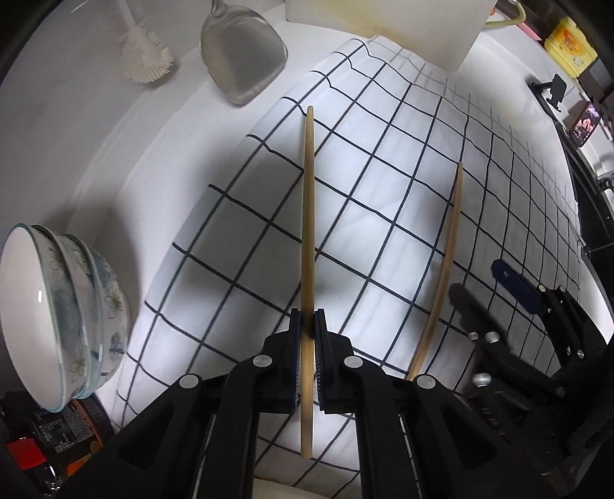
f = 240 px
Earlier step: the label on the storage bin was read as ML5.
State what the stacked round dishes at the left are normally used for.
Holding food
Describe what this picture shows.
A black gripper reaches over a white cloth with a dark grid pattern, holding one of two wooden chopsticks, with bowls, a brush and a metal utensil nearby.
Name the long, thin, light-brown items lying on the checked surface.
Wooden chopsticks
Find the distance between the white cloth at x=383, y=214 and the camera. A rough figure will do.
Looks like 17 centimeters.
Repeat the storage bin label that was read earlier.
The storage bin label was read as ML5.
